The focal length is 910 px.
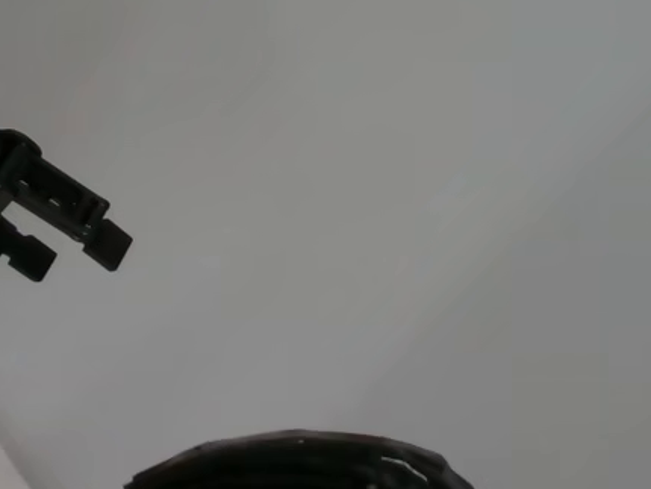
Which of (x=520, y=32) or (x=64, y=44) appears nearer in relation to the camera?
(x=520, y=32)

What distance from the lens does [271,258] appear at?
59.5cm

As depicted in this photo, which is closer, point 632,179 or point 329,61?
point 632,179

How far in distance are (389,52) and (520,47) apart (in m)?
0.089

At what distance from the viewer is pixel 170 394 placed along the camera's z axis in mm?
586

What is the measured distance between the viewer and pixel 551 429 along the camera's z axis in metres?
0.478

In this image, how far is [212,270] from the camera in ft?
2.001

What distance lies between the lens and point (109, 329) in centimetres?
62.4

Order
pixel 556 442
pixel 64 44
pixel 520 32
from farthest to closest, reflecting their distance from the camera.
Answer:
pixel 64 44, pixel 520 32, pixel 556 442

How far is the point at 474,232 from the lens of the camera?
0.542m

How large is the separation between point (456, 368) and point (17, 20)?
490mm

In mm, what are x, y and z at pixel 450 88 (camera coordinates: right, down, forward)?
(80, -100, 585)

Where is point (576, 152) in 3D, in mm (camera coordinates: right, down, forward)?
(146, -54, 534)

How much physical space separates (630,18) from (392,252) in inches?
7.80

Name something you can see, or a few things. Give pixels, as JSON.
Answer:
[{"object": "handle", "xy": [332, 473]}]

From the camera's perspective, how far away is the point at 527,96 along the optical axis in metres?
0.559

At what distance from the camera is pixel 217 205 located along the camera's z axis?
2.058 ft

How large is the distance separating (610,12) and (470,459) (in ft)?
0.916
